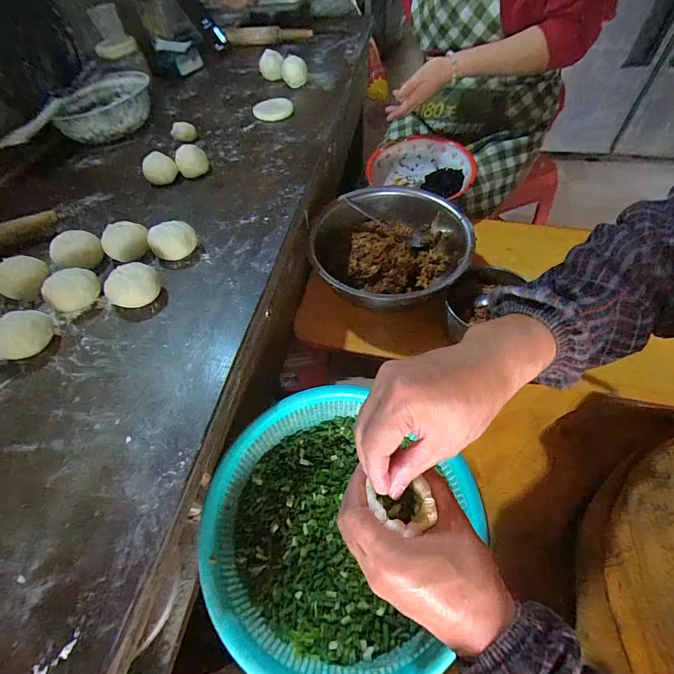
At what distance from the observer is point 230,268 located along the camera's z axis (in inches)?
18.77

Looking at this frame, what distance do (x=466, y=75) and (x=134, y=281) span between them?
789 mm

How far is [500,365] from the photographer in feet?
0.803

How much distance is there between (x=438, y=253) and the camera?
2.258ft

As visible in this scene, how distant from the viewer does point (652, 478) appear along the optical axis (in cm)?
28.2

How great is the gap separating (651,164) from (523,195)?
153.1 cm

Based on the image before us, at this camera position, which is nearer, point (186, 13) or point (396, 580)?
point (396, 580)

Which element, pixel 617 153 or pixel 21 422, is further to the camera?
pixel 617 153

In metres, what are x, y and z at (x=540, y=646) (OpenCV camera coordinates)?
(0.120, 0.182, 0.208)

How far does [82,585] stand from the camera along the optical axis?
26.6 cm

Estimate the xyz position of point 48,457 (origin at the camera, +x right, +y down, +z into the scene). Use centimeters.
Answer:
(-26.7, 11.2, 32.8)

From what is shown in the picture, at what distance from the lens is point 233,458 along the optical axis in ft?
1.332

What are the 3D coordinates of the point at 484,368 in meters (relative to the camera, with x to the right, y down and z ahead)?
(0.099, 0.021, 0.239)

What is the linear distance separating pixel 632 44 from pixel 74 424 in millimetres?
2288

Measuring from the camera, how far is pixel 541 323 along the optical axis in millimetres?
264

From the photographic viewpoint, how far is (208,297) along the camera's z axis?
1.468 feet

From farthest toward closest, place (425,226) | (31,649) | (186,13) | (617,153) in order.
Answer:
(617,153), (186,13), (425,226), (31,649)

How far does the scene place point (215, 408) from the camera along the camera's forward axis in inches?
13.96

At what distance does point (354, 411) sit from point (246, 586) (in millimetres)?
226

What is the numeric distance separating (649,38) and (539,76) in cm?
126.5

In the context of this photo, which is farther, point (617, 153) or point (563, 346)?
point (617, 153)

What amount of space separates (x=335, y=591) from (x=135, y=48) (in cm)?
125.0

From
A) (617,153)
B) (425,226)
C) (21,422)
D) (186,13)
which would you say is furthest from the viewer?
(617,153)
